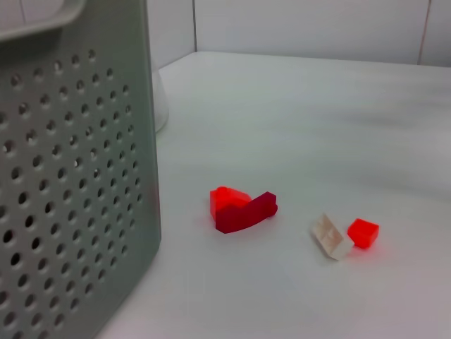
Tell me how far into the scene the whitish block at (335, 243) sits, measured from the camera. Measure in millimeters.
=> 276
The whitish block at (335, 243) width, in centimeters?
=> 1.5
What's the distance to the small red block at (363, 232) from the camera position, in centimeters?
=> 28.3
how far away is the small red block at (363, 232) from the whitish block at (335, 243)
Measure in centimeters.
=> 2.2
